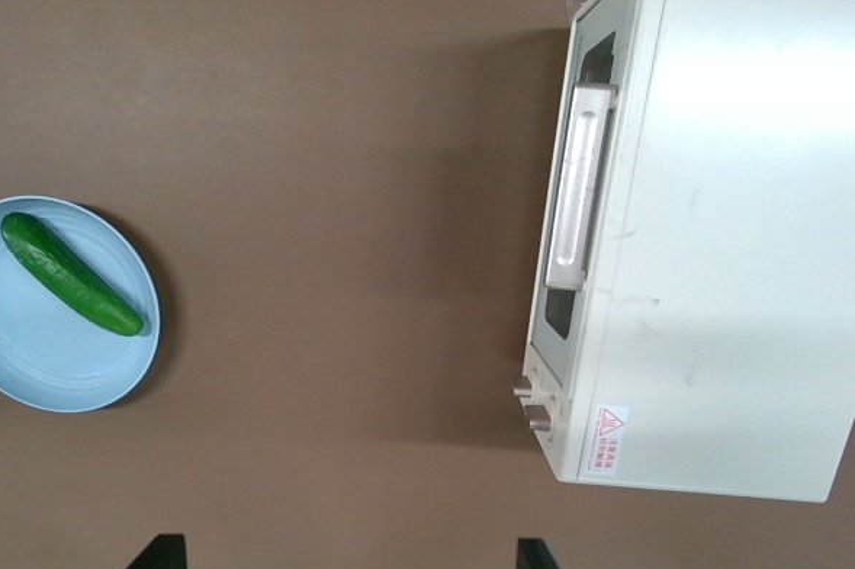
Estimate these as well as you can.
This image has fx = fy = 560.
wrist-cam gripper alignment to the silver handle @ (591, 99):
13 centimeters right, 18 centimeters up
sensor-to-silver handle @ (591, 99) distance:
36 centimeters
